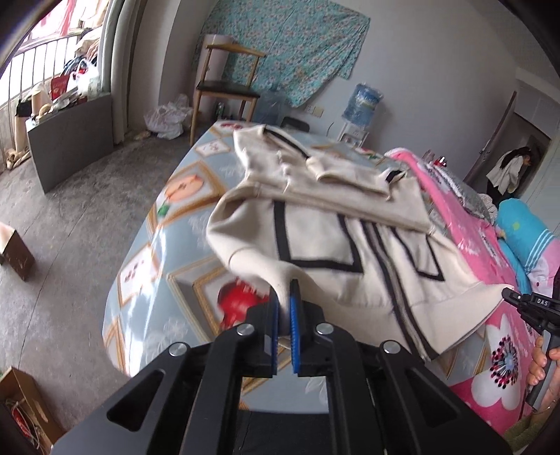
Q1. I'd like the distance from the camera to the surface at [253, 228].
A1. 26.4 cm

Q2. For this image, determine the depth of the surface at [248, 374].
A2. 6.3 cm

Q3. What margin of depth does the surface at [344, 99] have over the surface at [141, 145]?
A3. 53.2 cm

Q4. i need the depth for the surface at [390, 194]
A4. 45.1 cm

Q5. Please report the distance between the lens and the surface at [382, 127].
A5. 180.7 cm

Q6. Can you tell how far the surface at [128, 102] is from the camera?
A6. 108.8 cm

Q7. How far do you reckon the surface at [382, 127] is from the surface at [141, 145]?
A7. 213.7 cm

